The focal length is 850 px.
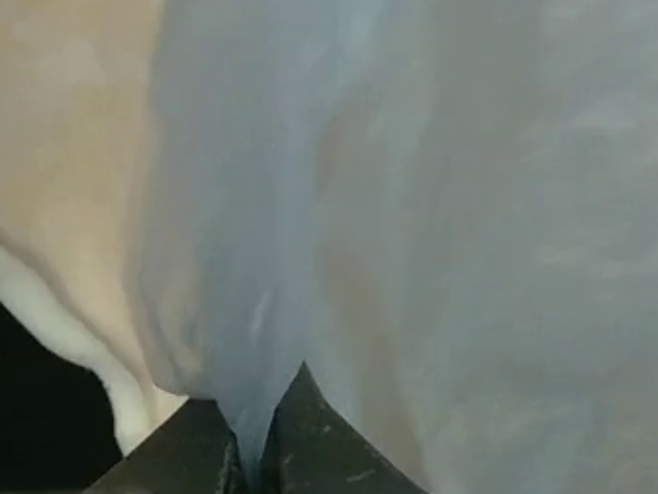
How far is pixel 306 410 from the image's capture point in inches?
4.35

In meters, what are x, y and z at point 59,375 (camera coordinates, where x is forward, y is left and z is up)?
(0.282, 0.092, -0.044)

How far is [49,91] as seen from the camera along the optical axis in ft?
0.97

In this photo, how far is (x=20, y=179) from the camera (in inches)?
11.56

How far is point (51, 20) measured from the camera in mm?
297

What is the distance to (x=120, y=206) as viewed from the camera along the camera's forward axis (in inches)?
12.07

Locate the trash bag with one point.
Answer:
(592, 124)

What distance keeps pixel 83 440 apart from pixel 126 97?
124 millimetres

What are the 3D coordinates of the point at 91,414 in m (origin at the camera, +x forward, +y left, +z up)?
(0.286, 0.083, -0.058)

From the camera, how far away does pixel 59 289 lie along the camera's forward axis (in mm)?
299

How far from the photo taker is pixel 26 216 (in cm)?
29.4

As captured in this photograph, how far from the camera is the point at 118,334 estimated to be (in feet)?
1.01
